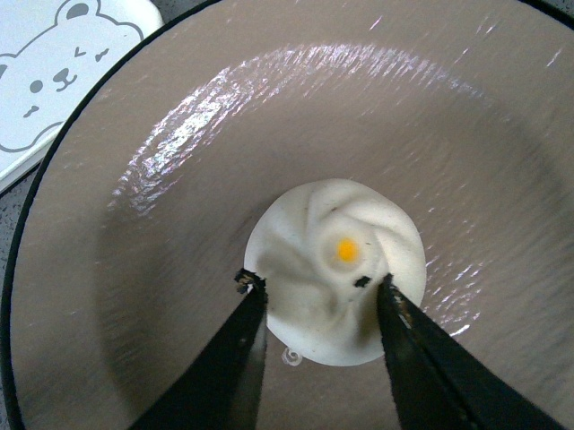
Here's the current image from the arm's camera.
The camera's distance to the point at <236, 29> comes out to 15 cm.
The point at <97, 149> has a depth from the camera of 14 cm.
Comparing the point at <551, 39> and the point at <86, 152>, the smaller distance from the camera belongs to the point at <551, 39>.
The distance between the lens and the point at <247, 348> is 7 cm.
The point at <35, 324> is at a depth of 12 cm.
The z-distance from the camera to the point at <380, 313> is 9 cm.
